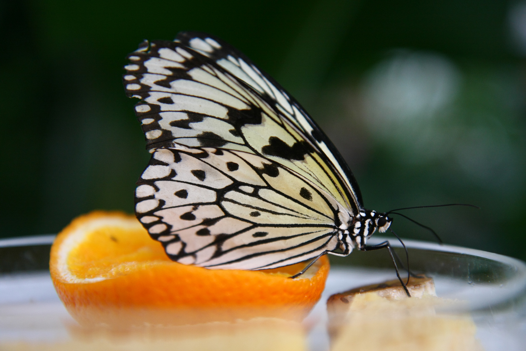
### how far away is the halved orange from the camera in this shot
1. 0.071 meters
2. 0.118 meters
2

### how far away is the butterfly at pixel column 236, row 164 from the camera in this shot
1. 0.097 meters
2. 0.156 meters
2

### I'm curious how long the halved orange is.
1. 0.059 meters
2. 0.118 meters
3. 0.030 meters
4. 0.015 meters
1

